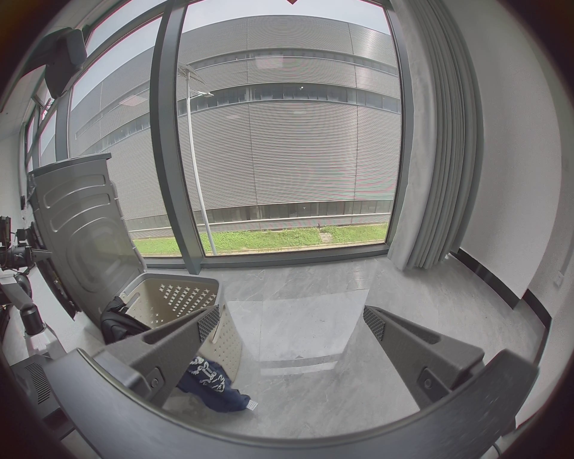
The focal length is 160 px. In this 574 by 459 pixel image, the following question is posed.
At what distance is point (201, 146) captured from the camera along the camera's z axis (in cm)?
77.3

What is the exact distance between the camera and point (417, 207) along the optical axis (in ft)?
2.352

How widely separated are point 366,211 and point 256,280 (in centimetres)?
88.1

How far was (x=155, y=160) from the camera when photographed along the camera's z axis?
0.631m

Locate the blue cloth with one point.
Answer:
(209,379)

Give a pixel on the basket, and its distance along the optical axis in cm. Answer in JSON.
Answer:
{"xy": [173, 293], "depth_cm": 48.2}

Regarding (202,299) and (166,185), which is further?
(166,185)

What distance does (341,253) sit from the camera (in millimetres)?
1079

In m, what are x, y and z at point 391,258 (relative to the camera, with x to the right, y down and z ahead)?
(0.723, 0.204, 0.948)

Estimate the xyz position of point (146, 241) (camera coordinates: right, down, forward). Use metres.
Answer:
(-1.141, 0.092, 0.988)

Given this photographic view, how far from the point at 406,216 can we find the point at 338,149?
1.905ft

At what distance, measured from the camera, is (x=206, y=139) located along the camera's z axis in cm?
75.8

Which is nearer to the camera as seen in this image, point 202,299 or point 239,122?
point 202,299

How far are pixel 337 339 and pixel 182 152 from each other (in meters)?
1.282

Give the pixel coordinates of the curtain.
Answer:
[437, 149]

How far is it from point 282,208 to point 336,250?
501 mm

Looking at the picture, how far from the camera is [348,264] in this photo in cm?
102.6

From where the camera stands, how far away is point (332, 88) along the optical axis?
2.226 ft

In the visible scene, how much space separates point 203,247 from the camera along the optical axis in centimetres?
105.6

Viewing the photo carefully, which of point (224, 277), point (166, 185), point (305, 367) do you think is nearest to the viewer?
point (305, 367)
